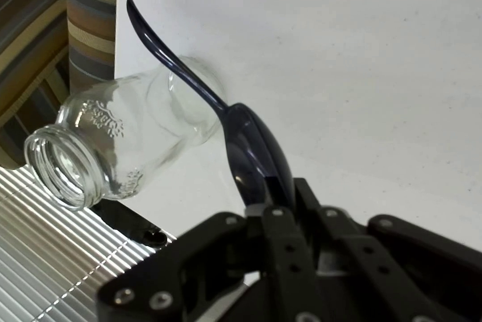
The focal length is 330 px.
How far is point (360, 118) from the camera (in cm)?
27.9
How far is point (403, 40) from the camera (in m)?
0.238
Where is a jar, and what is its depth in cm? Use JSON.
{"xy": [130, 122], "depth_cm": 23.2}
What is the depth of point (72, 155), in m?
0.211
